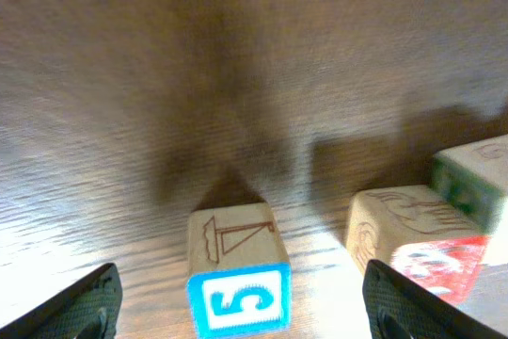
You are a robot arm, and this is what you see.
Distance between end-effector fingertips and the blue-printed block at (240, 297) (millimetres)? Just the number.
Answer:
8
